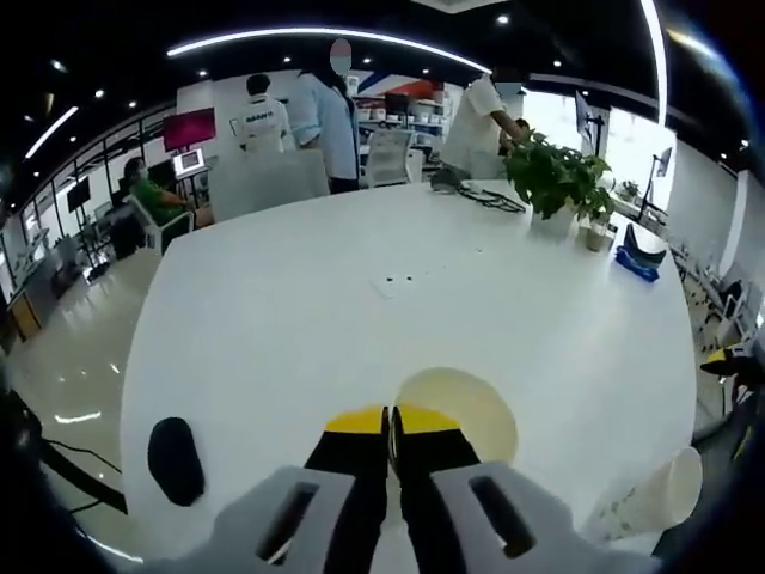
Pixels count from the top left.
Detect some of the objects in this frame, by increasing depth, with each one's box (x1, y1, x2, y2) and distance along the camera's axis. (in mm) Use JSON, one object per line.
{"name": "green potted plant", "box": [506, 133, 613, 236], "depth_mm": 523}
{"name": "black cable", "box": [457, 188, 526, 213], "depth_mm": 915}
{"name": "white office chair", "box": [366, 129, 415, 188], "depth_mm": 2107}

